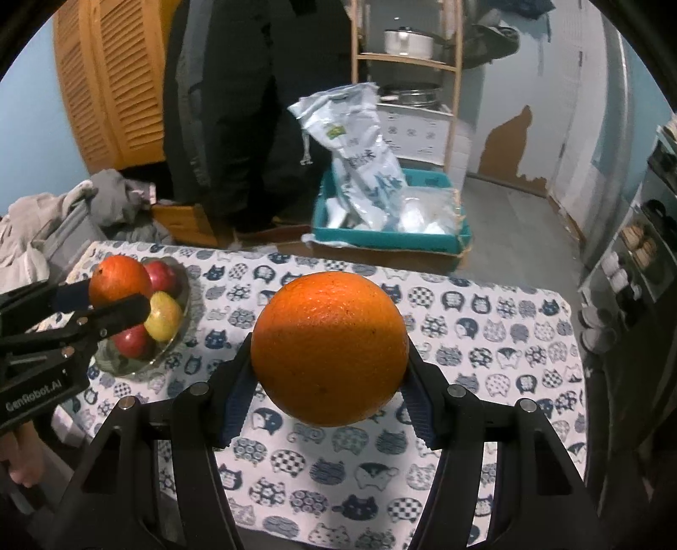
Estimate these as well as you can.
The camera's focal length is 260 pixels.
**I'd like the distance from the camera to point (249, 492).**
Its depth is about 20.7 centimeters.

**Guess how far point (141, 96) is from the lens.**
I'd estimate 52.8 centimeters.

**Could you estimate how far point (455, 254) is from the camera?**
Point (455, 254) sits about 53.6 centimeters away.

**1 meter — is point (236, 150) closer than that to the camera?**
Yes.

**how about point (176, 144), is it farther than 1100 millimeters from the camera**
No.

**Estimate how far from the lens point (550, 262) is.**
Its depth is about 92.1 centimeters.

